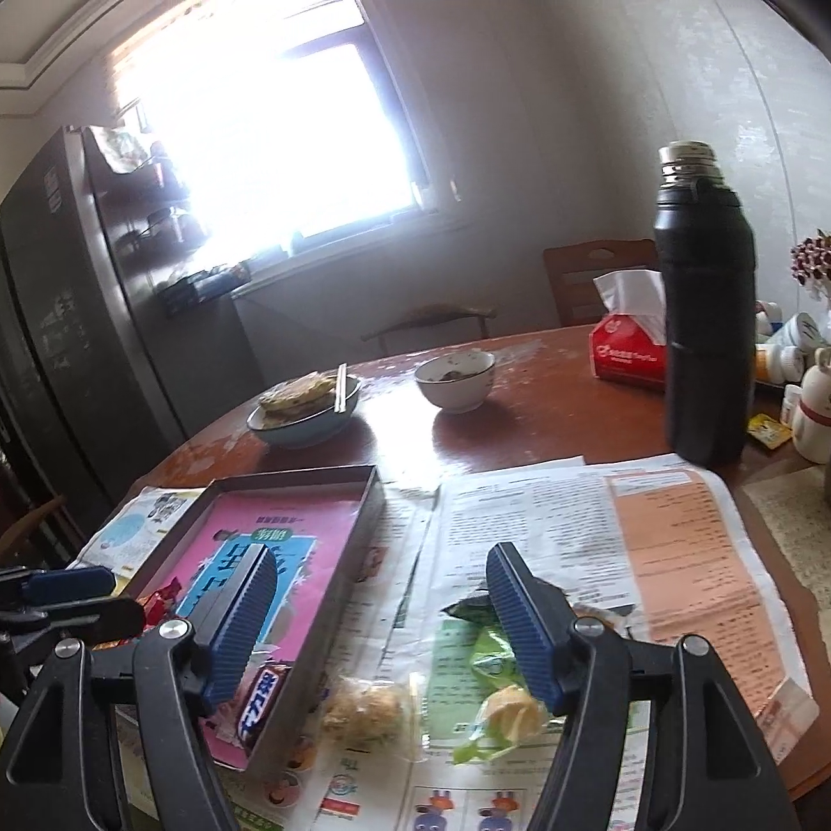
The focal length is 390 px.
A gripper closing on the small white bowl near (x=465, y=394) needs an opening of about 9.8 centimeters.
